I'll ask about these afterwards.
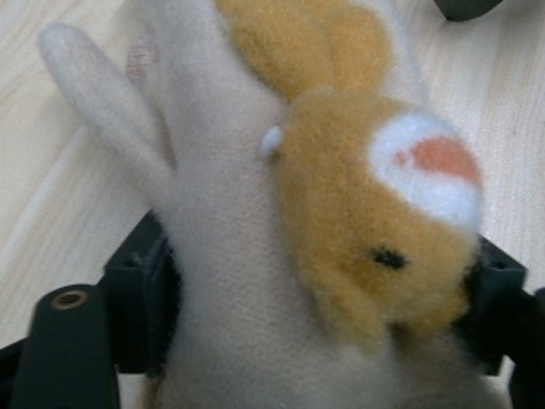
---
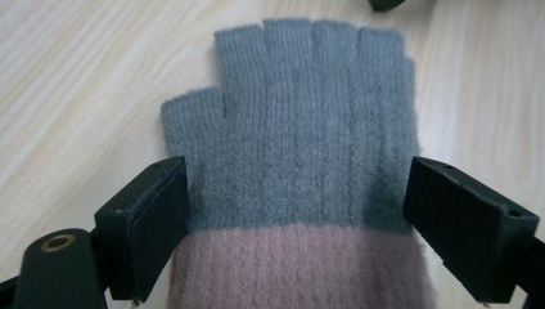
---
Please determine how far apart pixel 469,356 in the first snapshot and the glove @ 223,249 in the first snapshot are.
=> The distance is about 0.050 metres.
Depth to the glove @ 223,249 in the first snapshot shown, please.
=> The camera is 0.056 metres from the glove @ 223,249 in the first snapshot shown.
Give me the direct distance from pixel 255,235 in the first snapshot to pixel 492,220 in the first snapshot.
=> Around 0.091 metres, point to point.
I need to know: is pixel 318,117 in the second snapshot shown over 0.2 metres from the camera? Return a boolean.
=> false
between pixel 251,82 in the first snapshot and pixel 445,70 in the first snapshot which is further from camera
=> pixel 445,70 in the first snapshot
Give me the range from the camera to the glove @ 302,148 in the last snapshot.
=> I'd estimate 0.105 metres.
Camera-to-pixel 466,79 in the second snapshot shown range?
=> Roughly 0.157 metres from the viewpoint.
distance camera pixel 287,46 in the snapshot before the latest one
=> That's 0.068 metres.
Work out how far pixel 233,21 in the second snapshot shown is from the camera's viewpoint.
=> About 0.160 metres from the camera.
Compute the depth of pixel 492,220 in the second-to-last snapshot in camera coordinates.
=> Close to 0.114 metres.
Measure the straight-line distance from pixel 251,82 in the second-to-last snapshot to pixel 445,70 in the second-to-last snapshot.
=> 0.093 metres
